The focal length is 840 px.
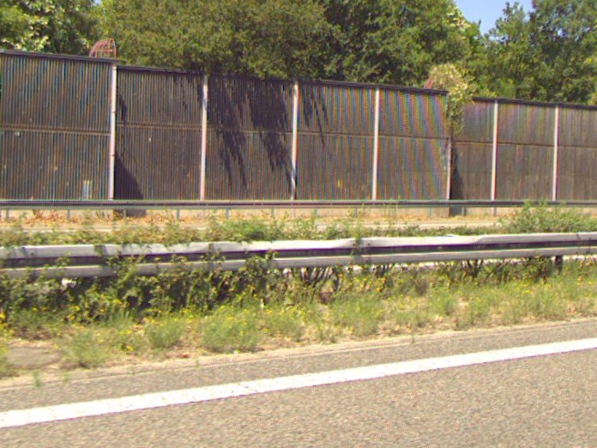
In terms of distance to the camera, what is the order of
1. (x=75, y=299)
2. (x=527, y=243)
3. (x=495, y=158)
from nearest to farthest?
(x=75, y=299), (x=527, y=243), (x=495, y=158)

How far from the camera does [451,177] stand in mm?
40897

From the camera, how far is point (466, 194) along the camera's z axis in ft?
122

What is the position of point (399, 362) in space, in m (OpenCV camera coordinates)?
(0.79, 1.06, 6.98)

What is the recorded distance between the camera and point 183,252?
853 centimetres

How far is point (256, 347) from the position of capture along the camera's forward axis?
7.39 m

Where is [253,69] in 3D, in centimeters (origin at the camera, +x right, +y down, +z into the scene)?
(-179, -573, 3227)

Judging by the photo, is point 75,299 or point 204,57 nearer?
point 75,299

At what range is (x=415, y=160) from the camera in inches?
1476

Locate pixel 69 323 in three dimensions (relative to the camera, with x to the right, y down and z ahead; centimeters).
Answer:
(-211, 88, 766)

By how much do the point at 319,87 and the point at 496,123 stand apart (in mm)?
11230

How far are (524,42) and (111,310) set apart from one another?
7590 centimetres

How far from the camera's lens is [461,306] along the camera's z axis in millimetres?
9198

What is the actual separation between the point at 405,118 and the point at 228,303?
1170 inches

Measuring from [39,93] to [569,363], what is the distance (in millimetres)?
23563

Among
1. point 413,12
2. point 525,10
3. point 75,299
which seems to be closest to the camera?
point 75,299

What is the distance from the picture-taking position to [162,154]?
3143 cm

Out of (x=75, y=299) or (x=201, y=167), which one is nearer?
(x=75, y=299)

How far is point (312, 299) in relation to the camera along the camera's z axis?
9.14 m

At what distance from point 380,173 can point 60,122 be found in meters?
14.6

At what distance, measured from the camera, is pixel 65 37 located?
4686cm

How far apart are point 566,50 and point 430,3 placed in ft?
51.0
